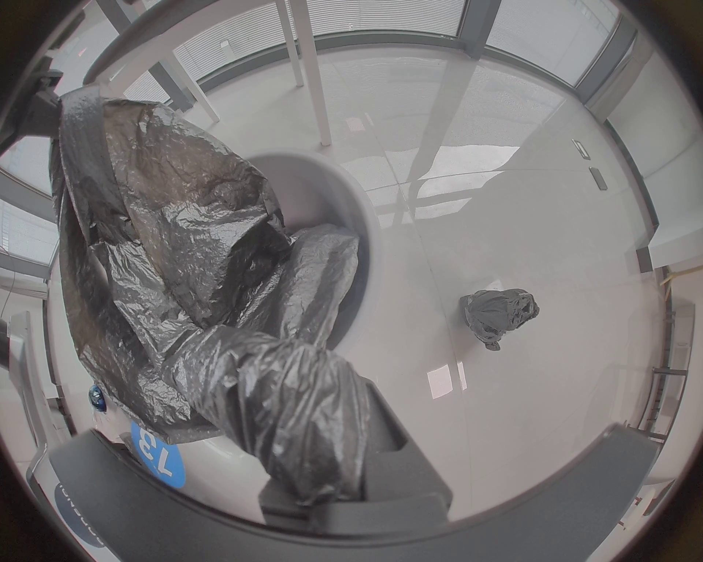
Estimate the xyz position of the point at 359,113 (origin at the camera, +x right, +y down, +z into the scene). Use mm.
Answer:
(22, -487, 438)

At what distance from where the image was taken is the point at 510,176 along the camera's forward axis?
0.395 metres

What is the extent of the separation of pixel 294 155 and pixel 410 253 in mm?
292

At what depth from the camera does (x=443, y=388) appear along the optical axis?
1.104ft

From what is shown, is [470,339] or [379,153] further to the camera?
[379,153]

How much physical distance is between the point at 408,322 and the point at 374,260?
0.868ft

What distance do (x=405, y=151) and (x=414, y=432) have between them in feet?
2.152

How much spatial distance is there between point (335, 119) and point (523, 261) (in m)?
0.628

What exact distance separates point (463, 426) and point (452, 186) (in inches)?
22.08

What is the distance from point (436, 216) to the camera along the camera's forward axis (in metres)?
0.386

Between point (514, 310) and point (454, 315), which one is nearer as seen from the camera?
point (514, 310)

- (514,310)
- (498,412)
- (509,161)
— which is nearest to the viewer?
(514,310)

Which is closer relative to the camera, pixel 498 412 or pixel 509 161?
pixel 498 412

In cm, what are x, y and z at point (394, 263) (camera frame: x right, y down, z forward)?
(8.6, -3.7, 37.7)

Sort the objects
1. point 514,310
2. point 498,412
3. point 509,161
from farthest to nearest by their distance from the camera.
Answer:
point 509,161 > point 498,412 > point 514,310

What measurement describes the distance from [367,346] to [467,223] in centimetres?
34.8

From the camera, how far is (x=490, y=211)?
15.08 inches

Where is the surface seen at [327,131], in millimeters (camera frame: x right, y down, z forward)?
(-57, -357, 379)

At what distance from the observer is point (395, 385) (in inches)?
13.50

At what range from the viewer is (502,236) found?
373 millimetres

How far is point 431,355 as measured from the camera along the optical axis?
0.348 m

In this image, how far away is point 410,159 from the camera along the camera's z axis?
0.409m

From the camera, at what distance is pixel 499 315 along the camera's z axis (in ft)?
0.711
